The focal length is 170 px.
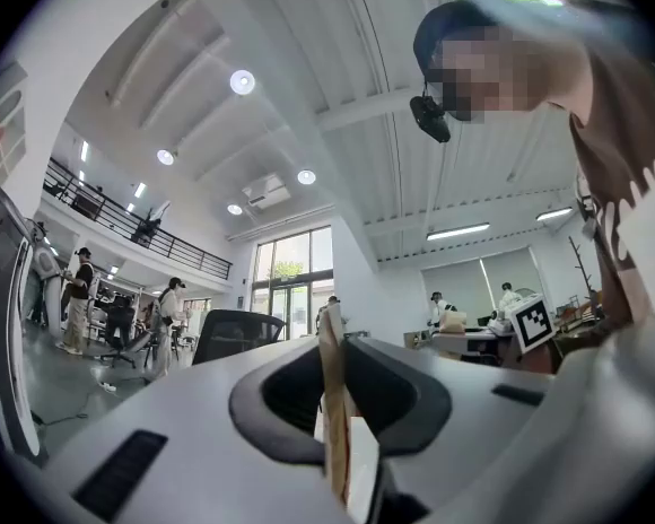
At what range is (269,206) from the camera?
571.6 centimetres

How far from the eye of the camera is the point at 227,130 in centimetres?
361.1

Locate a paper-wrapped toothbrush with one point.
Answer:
(333, 408)

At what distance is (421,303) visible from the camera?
3.811 m

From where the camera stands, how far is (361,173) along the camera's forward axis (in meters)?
1.852

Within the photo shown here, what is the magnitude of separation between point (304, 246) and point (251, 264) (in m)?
2.139

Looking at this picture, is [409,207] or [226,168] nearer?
[409,207]

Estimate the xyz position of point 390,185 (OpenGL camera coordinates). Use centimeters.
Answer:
(81.7, 99.7, -202.8)

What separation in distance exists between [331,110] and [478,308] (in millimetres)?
5018

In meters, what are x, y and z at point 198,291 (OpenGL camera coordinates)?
(-4.896, -1.169, -5.597)

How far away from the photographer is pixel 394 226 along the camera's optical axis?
2.671m

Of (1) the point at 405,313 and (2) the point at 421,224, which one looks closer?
(2) the point at 421,224

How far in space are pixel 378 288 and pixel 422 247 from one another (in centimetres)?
150.6

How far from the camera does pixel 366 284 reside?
442.8 centimetres

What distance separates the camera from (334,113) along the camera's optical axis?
1.129 meters

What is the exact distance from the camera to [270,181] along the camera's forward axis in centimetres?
478.9

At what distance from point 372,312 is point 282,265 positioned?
3376mm

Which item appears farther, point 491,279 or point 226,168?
point 226,168
